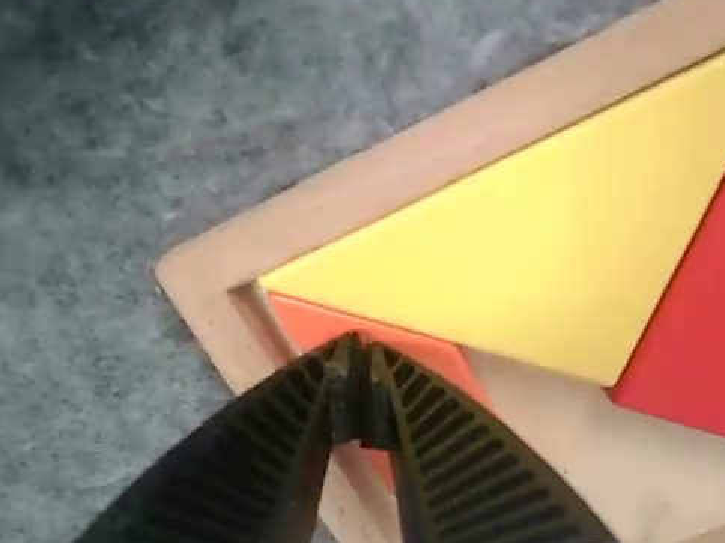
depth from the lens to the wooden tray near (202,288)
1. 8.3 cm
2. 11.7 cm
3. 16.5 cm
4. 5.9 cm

2

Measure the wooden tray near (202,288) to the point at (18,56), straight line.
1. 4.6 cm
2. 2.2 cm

1

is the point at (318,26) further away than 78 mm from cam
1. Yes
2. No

1

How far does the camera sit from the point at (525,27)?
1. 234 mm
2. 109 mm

2

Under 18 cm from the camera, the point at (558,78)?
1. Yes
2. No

1

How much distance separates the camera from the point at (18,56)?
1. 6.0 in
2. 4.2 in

2

